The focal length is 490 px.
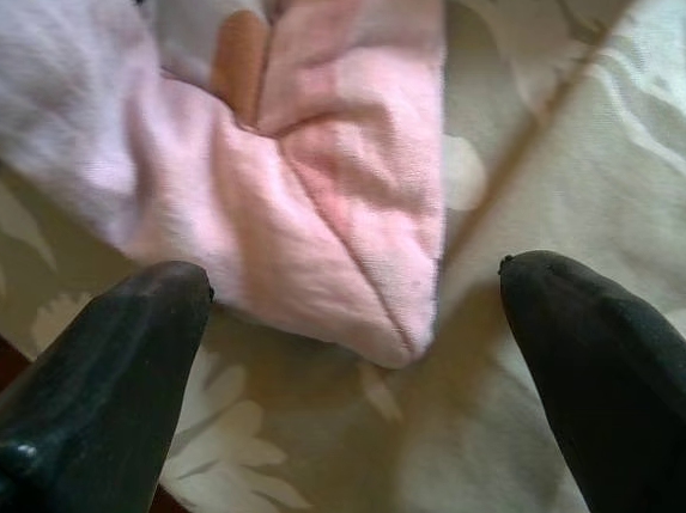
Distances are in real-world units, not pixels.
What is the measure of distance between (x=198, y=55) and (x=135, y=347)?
0.068 m

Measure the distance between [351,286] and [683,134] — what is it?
88mm

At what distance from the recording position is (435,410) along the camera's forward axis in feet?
0.360

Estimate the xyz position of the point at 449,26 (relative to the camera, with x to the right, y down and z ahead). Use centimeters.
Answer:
(2.6, -5.7, 11.7)

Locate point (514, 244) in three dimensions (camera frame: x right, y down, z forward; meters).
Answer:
(0.039, -0.003, 0.111)

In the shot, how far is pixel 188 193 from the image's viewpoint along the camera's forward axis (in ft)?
0.320

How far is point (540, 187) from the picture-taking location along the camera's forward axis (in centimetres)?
11.2

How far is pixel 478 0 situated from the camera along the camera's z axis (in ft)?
0.388

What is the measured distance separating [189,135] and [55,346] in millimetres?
51

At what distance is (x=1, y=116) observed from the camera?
2.87 inches

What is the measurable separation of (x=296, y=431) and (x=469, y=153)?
0.263ft

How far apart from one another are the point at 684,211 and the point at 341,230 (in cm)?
8.0

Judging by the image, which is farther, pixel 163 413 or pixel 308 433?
pixel 308 433

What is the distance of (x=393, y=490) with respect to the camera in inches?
4.46

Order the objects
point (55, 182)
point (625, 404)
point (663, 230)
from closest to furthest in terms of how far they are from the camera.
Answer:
1. point (625, 404)
2. point (55, 182)
3. point (663, 230)

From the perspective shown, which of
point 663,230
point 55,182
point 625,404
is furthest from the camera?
point 663,230

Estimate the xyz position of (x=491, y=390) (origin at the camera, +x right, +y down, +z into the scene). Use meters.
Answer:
(0.033, 0.030, 0.107)

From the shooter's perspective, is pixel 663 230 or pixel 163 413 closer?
pixel 163 413

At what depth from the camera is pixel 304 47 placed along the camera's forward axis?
0.104 meters

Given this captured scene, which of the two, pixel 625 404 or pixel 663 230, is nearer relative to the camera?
pixel 625 404

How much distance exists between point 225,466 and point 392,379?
2.17 inches

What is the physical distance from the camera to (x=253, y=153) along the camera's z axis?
0.101 meters

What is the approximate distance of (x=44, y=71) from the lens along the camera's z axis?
7.2 centimetres
